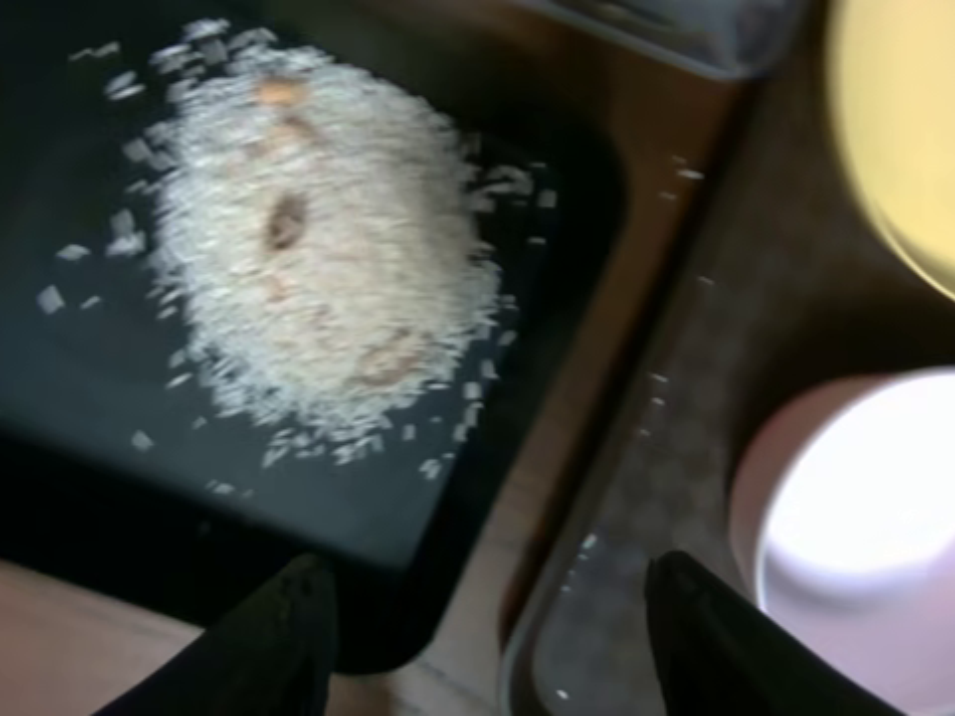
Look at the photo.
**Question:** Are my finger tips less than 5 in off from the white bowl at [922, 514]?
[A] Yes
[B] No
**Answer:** B

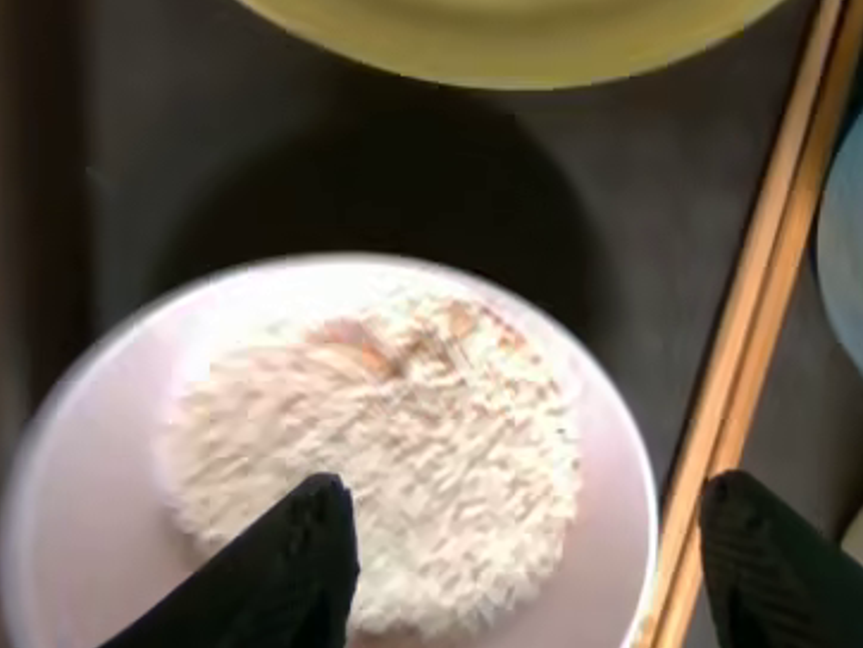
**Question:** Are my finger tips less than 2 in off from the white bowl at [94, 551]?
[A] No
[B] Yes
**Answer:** A

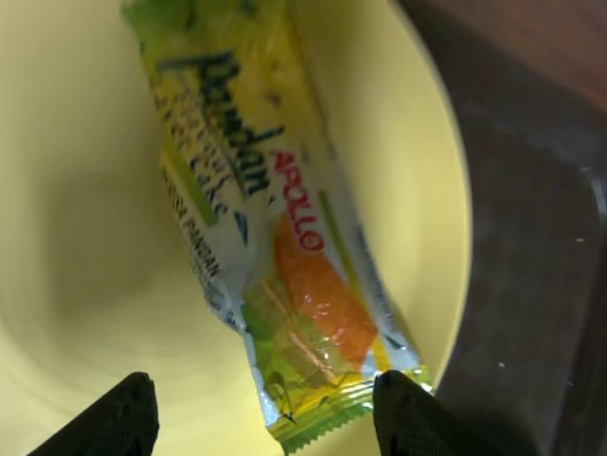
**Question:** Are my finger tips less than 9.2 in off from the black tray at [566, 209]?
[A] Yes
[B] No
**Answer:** A

